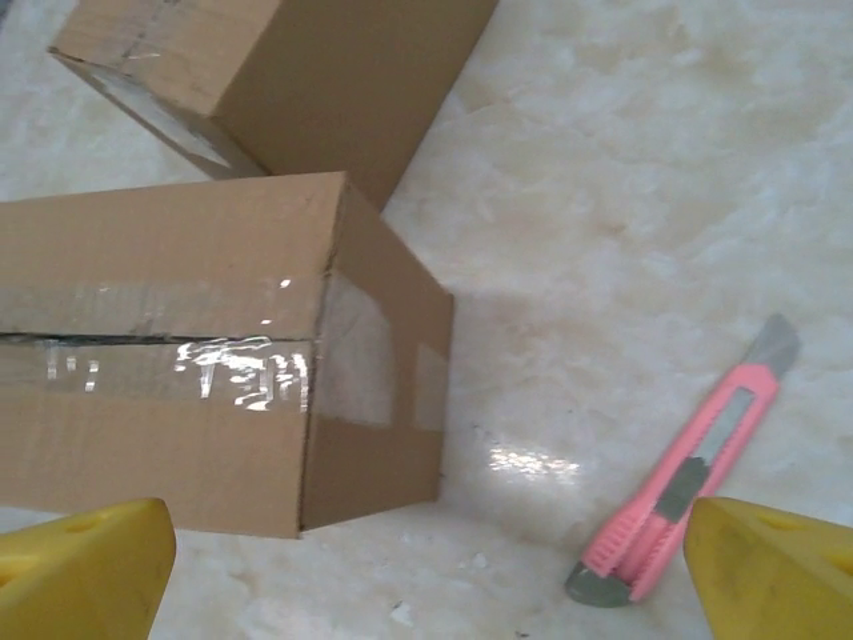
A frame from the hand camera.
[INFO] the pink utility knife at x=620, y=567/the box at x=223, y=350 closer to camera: the box
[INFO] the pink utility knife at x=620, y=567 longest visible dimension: 18.6 centimeters
